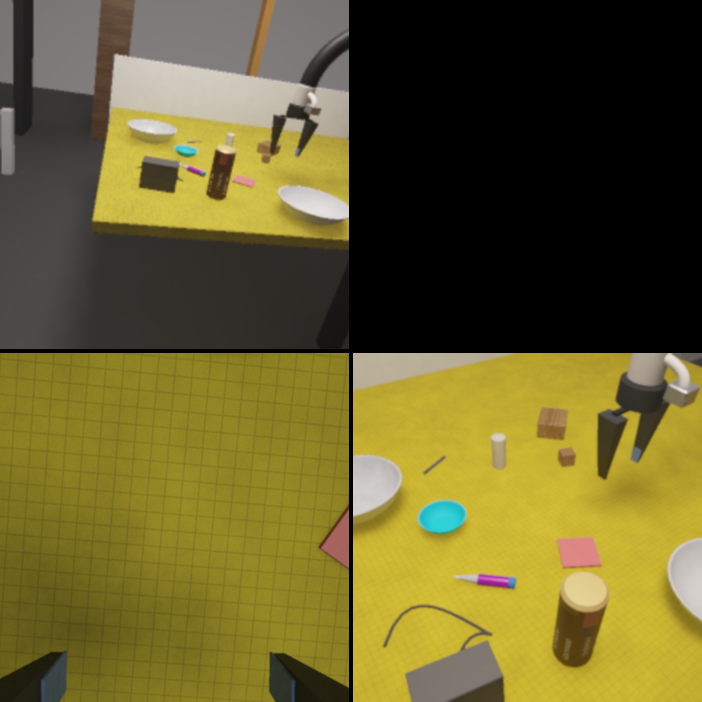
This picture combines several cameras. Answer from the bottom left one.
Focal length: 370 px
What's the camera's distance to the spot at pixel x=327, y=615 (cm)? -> Roughly 23.3 cm
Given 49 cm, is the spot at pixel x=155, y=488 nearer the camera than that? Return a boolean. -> True
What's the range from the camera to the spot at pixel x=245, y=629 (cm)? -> Roughly 23.1 cm
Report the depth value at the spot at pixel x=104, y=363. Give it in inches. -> Roughly 8.6 in
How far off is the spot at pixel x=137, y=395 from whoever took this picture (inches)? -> Roughly 8.7 in
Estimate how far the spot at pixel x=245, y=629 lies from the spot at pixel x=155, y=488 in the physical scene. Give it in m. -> Roughly 0.105 m
